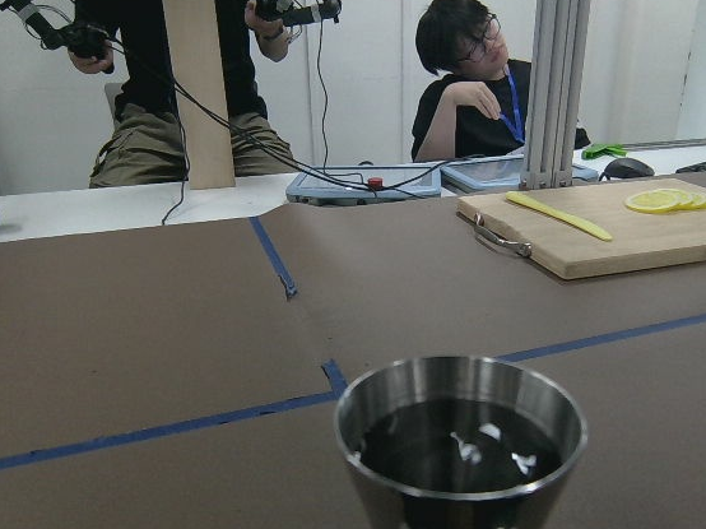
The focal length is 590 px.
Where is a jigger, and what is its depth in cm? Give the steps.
Position in the image: (456, 528)
Edges: (351, 474), (567, 474)
Size in the image = 567 - 351 = 216 px
True size ≈ 6.4 cm
Distance = focal length · true size / size in the image = 590 · 6.4 / 216 = 17.5 cm
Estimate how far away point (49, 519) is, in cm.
27.0
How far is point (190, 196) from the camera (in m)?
1.197
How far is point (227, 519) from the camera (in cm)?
27.1
